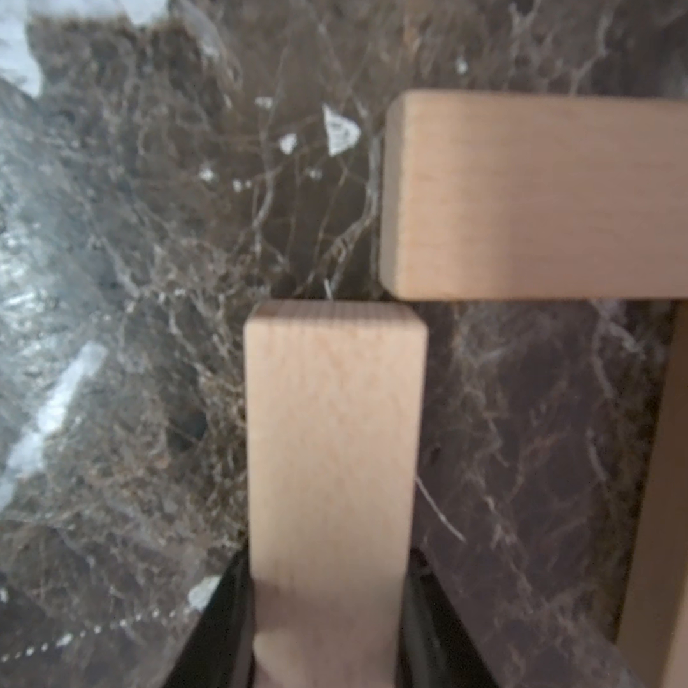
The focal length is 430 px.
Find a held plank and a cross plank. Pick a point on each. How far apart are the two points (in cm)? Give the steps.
Held plank: pixel (333, 443), depth ≈ 7.2 cm
Cross plank: pixel (645, 191), depth ≈ 6.8 cm
Gap in the image plane ≈ 6.2 cm
Depth gap = 7.2 - 6.8 = 0.4 cm
Distance = √(gap in the image plane² + depth gap²) = √(6.2² + 0.4²) = 6.2 cm
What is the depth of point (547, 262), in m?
0.070
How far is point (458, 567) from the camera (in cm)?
10.2
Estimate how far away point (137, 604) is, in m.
0.097
